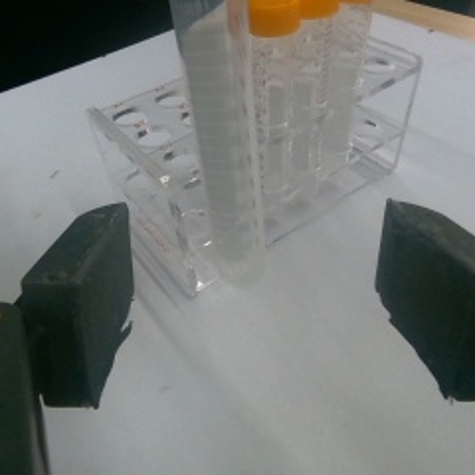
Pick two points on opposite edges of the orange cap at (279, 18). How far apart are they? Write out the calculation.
True span ≈ 1.8 cm
Edges: (250, 18), (299, 18)
Span in the image = 299 - 250 = 49 px
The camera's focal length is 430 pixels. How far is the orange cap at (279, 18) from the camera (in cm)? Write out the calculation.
Depth = focal length * true span / span in the image = 430 * 1.8 / 49 = 15.8 cm
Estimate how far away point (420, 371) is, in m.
0.181
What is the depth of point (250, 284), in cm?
22.0
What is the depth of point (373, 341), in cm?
19.2
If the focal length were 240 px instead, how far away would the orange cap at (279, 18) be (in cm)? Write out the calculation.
Depth = focal length * true span / span in the image = 240 * 1.8 / 49 = 8.8 cm
